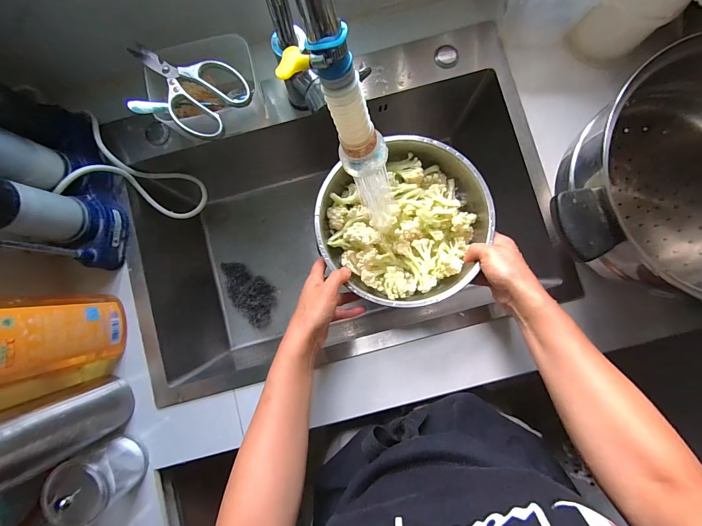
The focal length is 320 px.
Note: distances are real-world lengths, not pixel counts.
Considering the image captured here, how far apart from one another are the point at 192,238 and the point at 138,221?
0.142m

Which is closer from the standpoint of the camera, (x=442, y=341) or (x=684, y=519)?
(x=684, y=519)

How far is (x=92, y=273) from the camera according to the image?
0.513 m

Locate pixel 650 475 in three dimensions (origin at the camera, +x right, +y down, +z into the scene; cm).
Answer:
(24.6, 17.5, 26.3)

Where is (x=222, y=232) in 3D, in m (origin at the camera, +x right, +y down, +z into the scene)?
(-0.283, -0.067, 0.706)

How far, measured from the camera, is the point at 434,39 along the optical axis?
0.653 metres

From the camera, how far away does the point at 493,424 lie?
1.360ft

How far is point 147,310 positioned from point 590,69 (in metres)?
0.780

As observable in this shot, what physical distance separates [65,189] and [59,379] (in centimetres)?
26.4

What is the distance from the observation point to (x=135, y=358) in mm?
489

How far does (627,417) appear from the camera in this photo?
28.7 centimetres

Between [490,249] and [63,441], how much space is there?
54.3 cm

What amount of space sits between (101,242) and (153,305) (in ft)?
0.371

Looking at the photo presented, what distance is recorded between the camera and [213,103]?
47.9 cm

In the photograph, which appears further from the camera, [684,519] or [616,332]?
[616,332]

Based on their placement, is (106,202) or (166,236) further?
(166,236)

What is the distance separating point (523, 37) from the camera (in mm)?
497

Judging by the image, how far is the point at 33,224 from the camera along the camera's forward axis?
388mm

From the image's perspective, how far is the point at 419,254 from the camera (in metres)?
0.464

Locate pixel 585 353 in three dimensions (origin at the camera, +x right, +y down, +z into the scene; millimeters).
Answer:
(234, 91, 320)

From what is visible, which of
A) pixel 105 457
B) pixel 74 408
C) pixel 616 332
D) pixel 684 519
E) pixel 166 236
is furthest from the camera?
pixel 166 236

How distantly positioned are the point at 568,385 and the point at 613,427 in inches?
1.82

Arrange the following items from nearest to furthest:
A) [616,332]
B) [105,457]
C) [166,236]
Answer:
[105,457] < [616,332] < [166,236]
